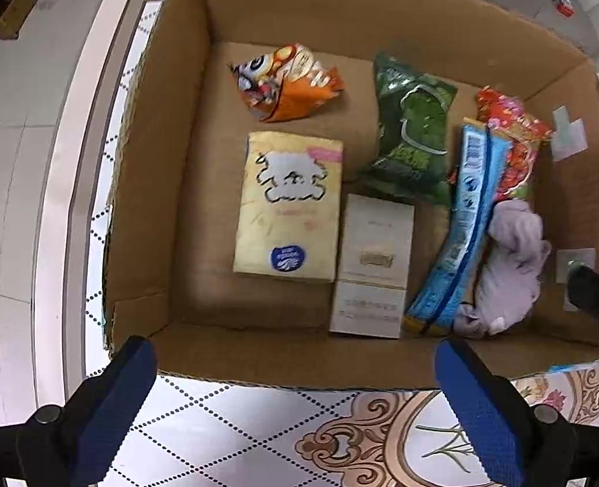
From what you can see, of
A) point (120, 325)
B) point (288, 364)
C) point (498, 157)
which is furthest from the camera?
point (498, 157)

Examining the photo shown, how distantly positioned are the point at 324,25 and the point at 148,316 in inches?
9.80

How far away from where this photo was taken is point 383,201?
267mm

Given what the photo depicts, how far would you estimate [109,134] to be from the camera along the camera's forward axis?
0.267 metres

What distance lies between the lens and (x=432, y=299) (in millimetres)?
255

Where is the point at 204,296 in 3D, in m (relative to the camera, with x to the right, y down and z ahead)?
(-0.069, 0.039, 0.254)

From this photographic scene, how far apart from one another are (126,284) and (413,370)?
0.160 metres

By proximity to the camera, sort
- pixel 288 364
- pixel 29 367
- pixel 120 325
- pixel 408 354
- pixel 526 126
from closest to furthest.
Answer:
pixel 120 325
pixel 288 364
pixel 408 354
pixel 526 126
pixel 29 367

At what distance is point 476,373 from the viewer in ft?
0.283

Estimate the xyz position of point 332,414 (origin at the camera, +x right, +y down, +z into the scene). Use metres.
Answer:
(0.027, 0.140, 0.268)

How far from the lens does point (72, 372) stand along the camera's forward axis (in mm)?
247

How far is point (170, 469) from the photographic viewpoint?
0.250 metres

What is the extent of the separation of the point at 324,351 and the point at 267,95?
0.170 m

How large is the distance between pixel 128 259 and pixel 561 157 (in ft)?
1.149

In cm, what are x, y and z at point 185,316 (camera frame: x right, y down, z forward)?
(-8.4, 5.4, 25.1)

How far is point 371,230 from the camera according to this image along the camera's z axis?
0.264 m

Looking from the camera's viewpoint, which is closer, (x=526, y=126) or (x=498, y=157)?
(x=498, y=157)

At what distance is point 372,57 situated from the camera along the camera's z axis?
0.280m

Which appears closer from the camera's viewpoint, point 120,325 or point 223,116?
point 120,325

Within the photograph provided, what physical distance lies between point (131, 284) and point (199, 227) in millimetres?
91

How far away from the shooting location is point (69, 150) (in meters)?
0.262

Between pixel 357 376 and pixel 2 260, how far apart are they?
1.255 metres

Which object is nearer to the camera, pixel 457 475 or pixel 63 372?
pixel 63 372
